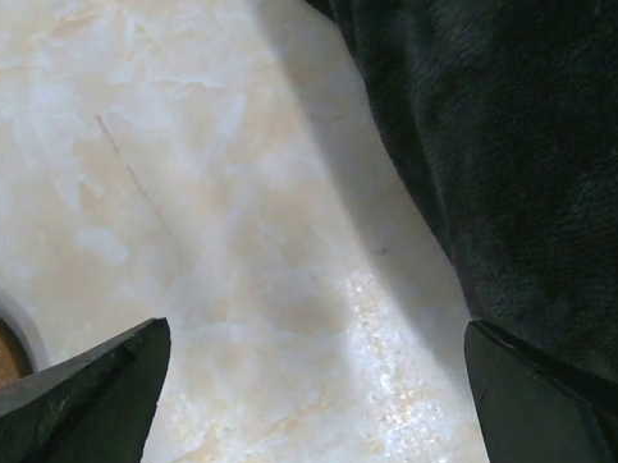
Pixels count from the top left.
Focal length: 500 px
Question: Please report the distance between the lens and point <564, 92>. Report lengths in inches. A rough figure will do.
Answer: 4

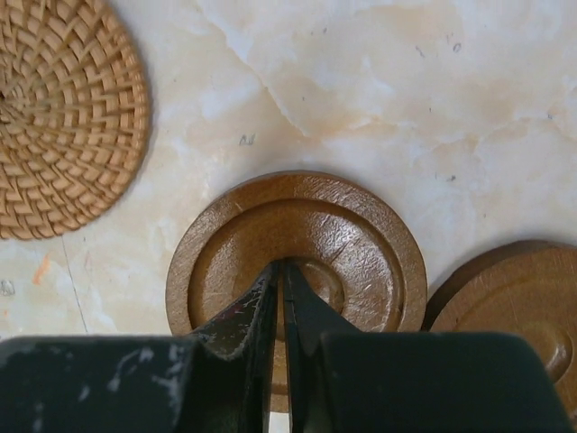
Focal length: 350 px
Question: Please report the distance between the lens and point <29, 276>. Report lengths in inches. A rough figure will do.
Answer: 6

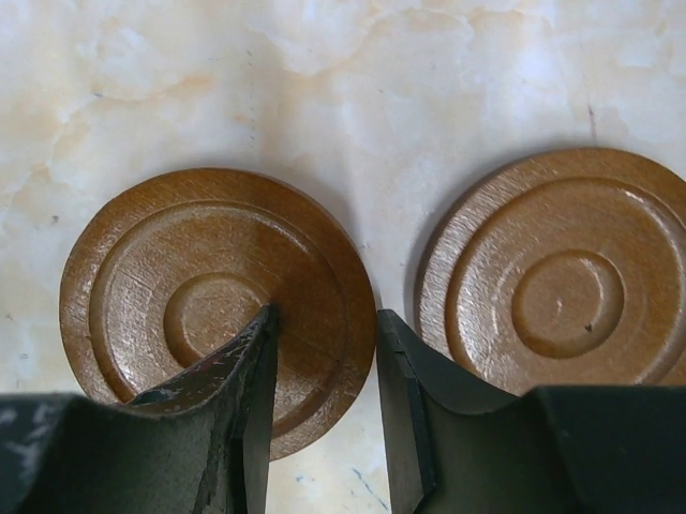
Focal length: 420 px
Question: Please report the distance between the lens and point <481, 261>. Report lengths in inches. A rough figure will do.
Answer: 6

